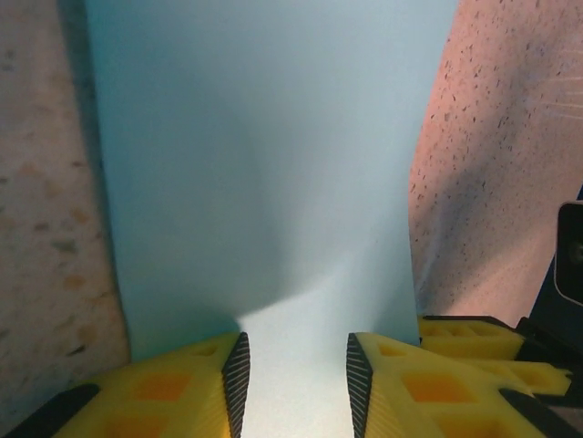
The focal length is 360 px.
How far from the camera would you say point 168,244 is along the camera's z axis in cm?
7.0

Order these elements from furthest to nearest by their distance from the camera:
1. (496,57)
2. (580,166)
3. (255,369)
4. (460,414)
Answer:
(580,166) > (496,57) > (255,369) > (460,414)

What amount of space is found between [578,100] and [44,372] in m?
0.380

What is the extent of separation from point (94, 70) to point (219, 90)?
21 millimetres

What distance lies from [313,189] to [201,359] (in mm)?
49

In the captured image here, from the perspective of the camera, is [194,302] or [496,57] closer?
[194,302]

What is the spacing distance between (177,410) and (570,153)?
41.2cm

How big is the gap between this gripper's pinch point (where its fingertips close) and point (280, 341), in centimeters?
1.4

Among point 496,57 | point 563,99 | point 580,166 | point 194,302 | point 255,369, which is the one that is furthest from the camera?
point 580,166

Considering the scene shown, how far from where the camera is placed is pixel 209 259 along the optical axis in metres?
0.078

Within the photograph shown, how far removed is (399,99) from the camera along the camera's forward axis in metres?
0.109

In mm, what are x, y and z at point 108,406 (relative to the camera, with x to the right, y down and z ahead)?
(-30, 31, 58)

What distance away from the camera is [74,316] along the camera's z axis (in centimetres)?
6.1

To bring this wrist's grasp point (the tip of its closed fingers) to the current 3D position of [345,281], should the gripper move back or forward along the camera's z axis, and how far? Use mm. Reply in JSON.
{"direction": "forward", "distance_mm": 28}

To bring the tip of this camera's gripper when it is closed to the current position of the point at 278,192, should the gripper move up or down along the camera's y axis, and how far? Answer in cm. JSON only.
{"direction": "up", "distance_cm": 4.0}

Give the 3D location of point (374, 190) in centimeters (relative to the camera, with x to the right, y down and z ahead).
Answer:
(2.7, -0.9, 11.6)

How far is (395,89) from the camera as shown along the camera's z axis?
106 mm

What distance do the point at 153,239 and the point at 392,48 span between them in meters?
0.081

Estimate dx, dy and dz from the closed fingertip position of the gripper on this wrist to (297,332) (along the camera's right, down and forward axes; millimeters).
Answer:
(1, 1, 18)

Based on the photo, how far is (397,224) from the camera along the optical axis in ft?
0.440

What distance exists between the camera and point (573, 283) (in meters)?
0.148

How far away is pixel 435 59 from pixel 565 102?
211mm

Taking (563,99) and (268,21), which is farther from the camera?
(563,99)

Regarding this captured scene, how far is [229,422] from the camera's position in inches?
2.92

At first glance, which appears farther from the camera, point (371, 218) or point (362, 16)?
point (371, 218)

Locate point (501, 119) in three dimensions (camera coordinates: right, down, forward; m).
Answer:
(0.105, -0.050, 0.176)

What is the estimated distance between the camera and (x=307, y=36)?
0.077 metres
